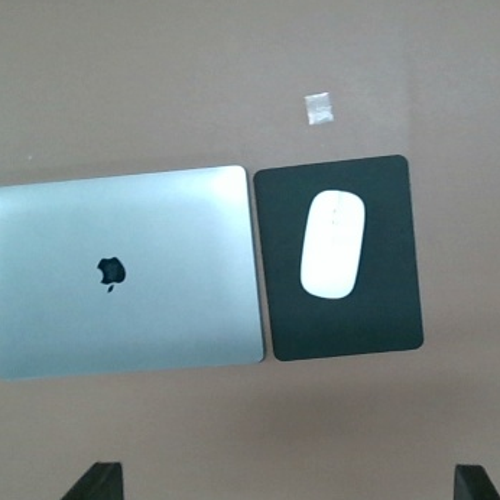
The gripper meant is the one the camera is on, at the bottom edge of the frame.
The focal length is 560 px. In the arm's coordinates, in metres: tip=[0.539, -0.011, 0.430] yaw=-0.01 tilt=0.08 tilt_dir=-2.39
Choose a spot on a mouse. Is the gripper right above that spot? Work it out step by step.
Mouse: pixel (335, 224)
Going straight down, the gripper lands at: (338, 267)
Error right in the image ≈ -0.002 m
Error up in the image ≈ 0.045 m
Image right, in the arm's axes = (cos(yaw), sin(yaw)) = (cos(-0.01), sin(-0.01)) = (1.000, -0.010)
Image up, in the arm's axes = (-sin(yaw), cos(yaw)) = (0.010, 1.000)
Move = error right × image right + error up × image up = -0.002 × (1.000, -0.010) + 0.045 × (0.010, 1.000) = (-0.002, 0.045) m
Target = tip + move = (0.539, -0.011) + (-0.002, 0.045) = (0.537, 0.034) m
Distance to move = √((-0.002)² + 0.045²) = 0.045 m
Lined up (within 0.02 m)? 0.045 ≥ 0.02, so no
